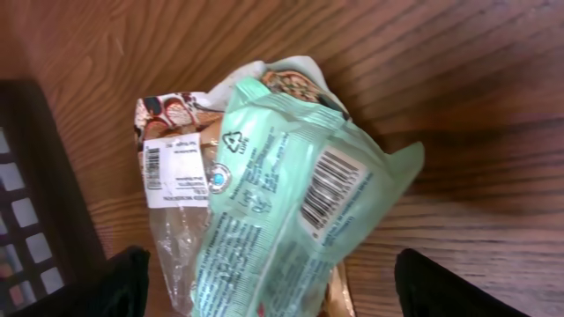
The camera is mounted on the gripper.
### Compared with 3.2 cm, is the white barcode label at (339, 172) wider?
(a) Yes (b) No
(b)

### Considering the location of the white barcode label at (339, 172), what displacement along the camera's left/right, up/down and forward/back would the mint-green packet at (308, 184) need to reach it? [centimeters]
1.0 cm right; 0.5 cm up; 0.6 cm back.

